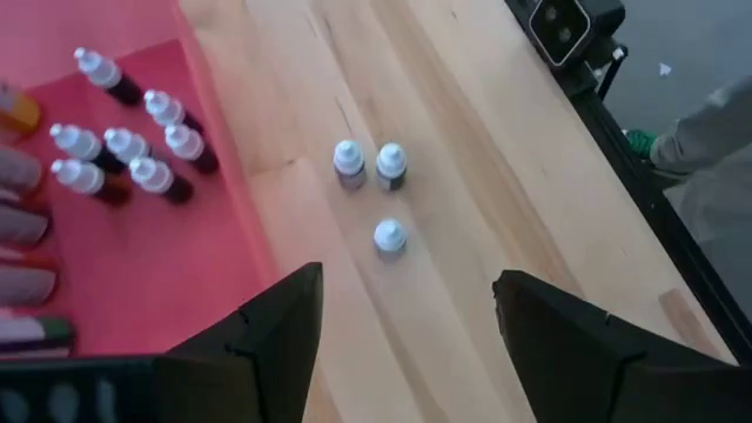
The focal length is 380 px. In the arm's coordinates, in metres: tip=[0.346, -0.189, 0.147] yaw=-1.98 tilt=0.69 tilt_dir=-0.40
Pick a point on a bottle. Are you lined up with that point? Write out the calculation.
Bottle: pixel (106, 75)
Where the gripper would land, going straight down: (397, 318)
Gap right in the picture ≈ -0.189 m
Gap up in the picture ≈ 0.150 m
Picture right, in the arm's axes = (cos(yaw), sin(yaw)) = (cos(-1.98), sin(-1.98)) = (-0.398, -0.917)
Picture up, in the arm's axes = (-sin(yaw), cos(yaw)) = (0.917, -0.398)
Move = gap right · picture right + gap up · picture up = -0.189 · (-0.398, -0.917) + 0.150 · (0.917, -0.398) = (0.213, 0.114) m
Target = tip + move = (0.346, -0.189) + (0.213, 0.114) = (0.559, -0.075) m
Distance to move = √(0.213² + 0.114²) = 0.242 m
Lined up (within 0.02 m)? 0.242 ≥ 0.02, so no
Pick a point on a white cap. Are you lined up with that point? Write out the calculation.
White cap: pixel (79, 175)
Where the gripper would land, going straight down: (397, 318)
Gap right in the picture ≈ -0.186 m
Gap up in the picture ≈ 0.077 m
Picture right, in the arm's axes = (cos(yaw), sin(yaw)) = (cos(-1.98), sin(-1.98)) = (-0.398, -0.917)
Picture up, in the arm's axes = (-sin(yaw), cos(yaw)) = (0.917, -0.398)
Move = gap right · picture right + gap up · picture up = -0.186 · (-0.398, -0.917) + 0.077 · (0.917, -0.398) = (0.145, 0.140) m
Target = tip + move = (0.346, -0.189) + (0.145, 0.140) = (0.491, -0.049) m
Distance to move = √(0.145² + 0.140²) = 0.202 m
Lined up (within 0.02 m)? 0.202 ≥ 0.02, so no
